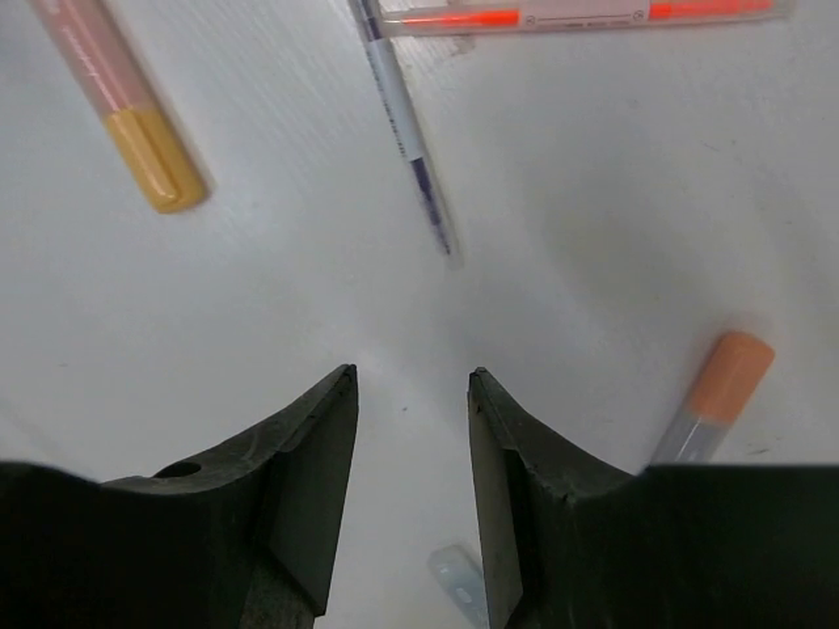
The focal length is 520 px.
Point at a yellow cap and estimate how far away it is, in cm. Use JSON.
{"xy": [125, 112], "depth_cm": 21.2}
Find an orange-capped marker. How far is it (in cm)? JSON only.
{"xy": [716, 393], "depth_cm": 24.4}
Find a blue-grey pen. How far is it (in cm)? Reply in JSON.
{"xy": [407, 131], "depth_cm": 21.7}
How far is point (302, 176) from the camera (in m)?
0.231
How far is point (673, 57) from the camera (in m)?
0.202
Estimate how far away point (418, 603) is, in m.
0.340
